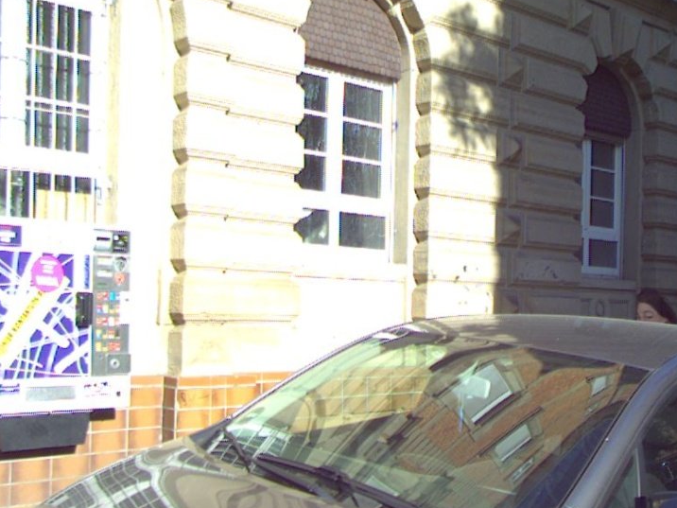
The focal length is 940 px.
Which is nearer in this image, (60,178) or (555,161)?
(60,178)

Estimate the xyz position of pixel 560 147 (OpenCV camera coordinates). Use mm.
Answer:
(2056, -949, 8828)

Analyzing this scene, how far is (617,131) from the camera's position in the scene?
10.1m

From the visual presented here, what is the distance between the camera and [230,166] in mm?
6403

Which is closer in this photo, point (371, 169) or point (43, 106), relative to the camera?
point (43, 106)

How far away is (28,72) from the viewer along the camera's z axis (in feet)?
18.8

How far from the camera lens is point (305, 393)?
10.9 ft

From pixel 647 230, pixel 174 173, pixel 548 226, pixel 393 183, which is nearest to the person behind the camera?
pixel 174 173

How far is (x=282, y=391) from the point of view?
127 inches

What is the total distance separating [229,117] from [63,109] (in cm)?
106

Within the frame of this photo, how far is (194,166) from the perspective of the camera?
6.04 metres

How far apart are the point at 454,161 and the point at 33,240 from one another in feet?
12.7

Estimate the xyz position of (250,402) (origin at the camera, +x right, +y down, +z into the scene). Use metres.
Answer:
(-0.31, 0.50, 3.26)

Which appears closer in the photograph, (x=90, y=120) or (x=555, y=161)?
(x=90, y=120)

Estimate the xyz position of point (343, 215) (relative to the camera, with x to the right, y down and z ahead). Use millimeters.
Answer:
(44, -297, 7621)

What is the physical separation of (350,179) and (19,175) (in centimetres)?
282

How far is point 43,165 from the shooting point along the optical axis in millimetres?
5831

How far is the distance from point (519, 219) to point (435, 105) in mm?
1289

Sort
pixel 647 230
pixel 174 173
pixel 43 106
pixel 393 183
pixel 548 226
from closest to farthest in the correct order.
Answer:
pixel 43 106 < pixel 174 173 < pixel 393 183 < pixel 548 226 < pixel 647 230

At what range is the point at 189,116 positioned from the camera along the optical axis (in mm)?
6027

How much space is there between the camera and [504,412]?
3795 mm

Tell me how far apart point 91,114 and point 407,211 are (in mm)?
2869

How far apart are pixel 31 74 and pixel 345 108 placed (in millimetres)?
2805
